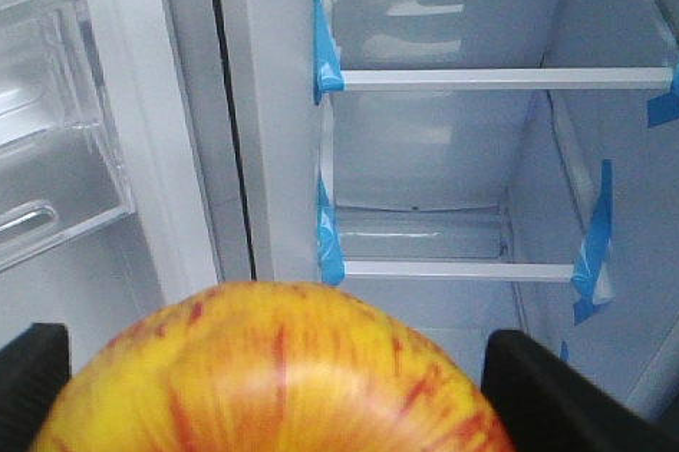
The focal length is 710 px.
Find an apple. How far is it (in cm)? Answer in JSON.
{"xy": [264, 425], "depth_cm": 8.3}
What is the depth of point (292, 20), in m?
0.36
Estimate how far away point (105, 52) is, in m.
0.25
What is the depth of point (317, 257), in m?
0.70
